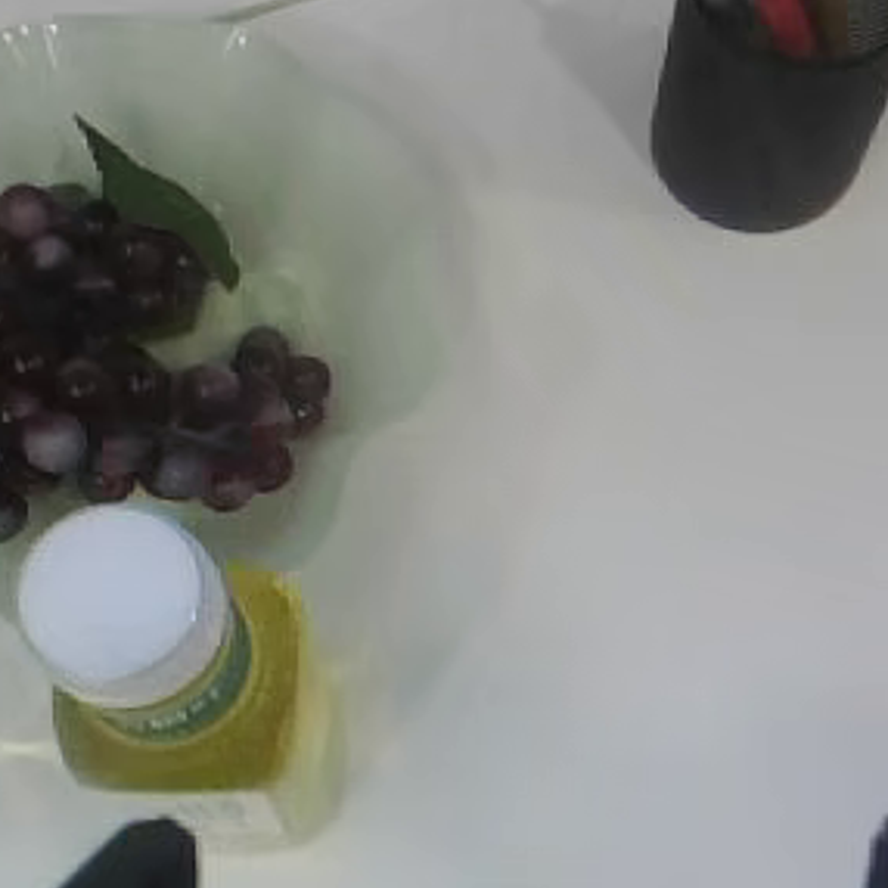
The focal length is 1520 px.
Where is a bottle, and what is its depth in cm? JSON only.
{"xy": [194, 697], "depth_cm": 33.0}
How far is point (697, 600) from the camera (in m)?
0.520
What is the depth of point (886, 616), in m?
0.519
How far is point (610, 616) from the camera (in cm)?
51.7
